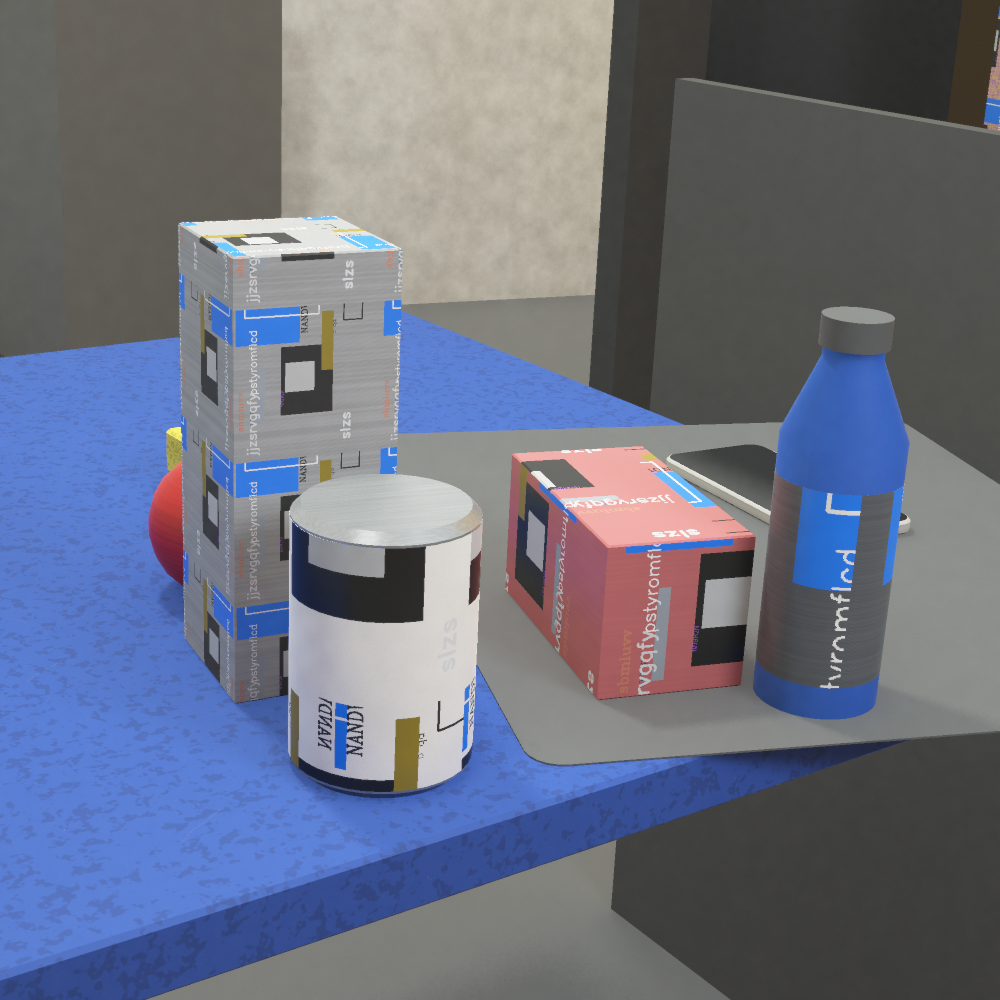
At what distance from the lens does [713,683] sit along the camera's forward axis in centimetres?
78.1

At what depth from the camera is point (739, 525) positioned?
773mm

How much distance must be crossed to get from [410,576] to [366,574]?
1.6 centimetres

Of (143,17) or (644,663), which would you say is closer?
(644,663)

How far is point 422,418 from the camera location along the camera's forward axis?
1155 mm

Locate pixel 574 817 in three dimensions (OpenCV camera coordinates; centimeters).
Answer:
(2.9, 12.5, 69.2)

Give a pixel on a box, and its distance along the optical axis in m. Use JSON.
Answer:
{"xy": [274, 415], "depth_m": 0.713}

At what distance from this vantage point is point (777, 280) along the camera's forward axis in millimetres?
1479

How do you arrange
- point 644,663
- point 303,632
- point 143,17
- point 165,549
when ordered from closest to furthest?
1. point 303,632
2. point 644,663
3. point 165,549
4. point 143,17

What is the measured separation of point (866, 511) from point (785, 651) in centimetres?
7.3

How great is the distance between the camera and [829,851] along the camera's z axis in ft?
5.045

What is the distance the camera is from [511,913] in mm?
1808

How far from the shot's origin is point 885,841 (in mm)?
1479

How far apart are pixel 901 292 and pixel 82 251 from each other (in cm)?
231.3

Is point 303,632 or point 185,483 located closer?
point 303,632

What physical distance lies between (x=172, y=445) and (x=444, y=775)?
1.253 ft

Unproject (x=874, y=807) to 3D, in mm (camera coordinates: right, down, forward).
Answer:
(317, 260, 1483)

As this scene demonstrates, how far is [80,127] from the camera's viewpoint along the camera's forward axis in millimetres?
3295
